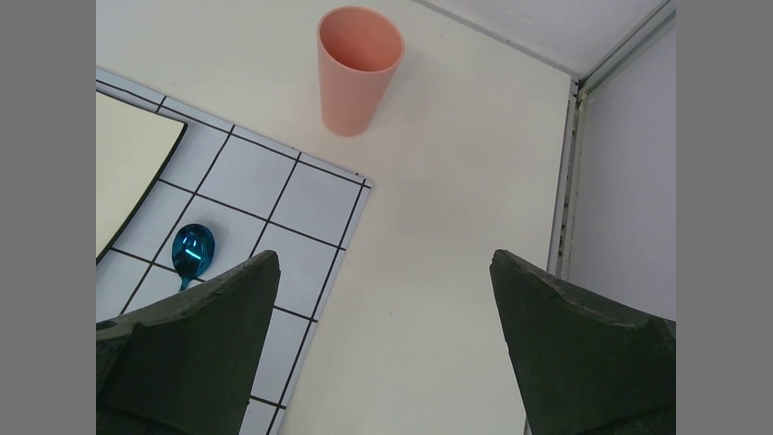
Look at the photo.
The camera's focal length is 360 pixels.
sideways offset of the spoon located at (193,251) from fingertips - 184 millimetres left
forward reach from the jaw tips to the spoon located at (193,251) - 105 millimetres
